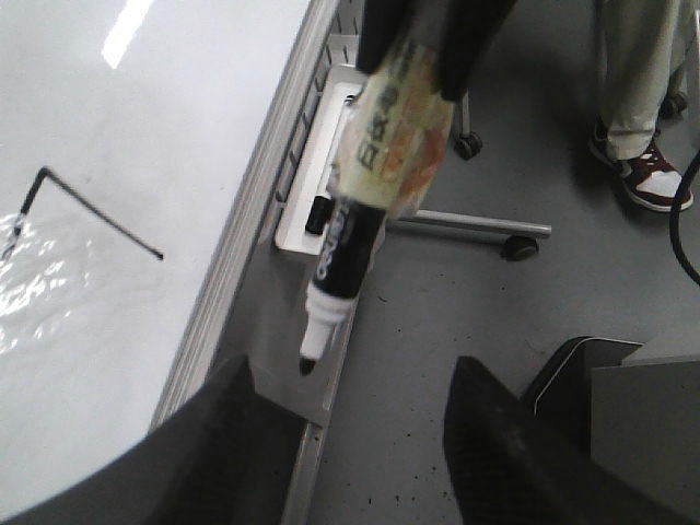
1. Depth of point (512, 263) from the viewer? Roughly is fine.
around 113 cm
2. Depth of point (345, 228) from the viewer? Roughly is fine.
around 15 cm
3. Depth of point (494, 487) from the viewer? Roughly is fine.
around 8 cm
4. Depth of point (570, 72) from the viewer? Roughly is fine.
around 131 cm
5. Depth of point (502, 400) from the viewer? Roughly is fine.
around 9 cm
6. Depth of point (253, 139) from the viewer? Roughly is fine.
around 31 cm
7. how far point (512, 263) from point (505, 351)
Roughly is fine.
around 19 cm
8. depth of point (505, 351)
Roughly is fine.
around 106 cm
